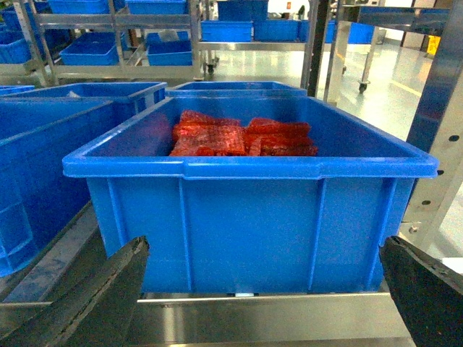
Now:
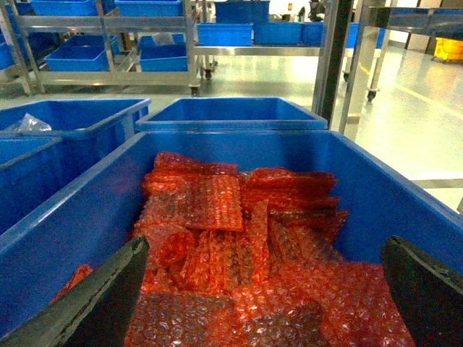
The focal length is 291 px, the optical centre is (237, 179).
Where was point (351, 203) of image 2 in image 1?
[319, 140]
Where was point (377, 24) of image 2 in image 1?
[350, 19]
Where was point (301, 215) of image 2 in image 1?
[285, 150]
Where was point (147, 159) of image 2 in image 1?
[174, 116]
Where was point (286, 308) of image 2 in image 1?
hidden
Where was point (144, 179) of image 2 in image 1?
[173, 128]
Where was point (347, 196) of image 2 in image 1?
[317, 137]
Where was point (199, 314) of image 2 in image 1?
hidden
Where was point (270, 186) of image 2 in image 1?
[263, 131]
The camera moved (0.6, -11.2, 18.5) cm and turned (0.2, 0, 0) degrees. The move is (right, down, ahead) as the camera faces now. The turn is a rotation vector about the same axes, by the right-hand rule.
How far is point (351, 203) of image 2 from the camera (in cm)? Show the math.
Same point in image 1: (319, 140)
Lens distortion: small
With the camera's turn undone = (319, 140) rotated by (-0.2, 0, 0) degrees = (319, 141)
Disparity in y = 141 - 203 = -62 px
Pixels from centre = 141 - 179 = -38 px
Depth = (focal length × move down - pixels from centre × move ahead) / disparity = (291 × (-11.2) - (-38) × 18.5) / (-62) = (-3259.2 - (-703)) / (-62) = -2556.2 / (-62) = 41.2 cm
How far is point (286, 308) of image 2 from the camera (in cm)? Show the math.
Same point in image 1: hidden, so can't triangulate
Depth ≈ 23.6 cm
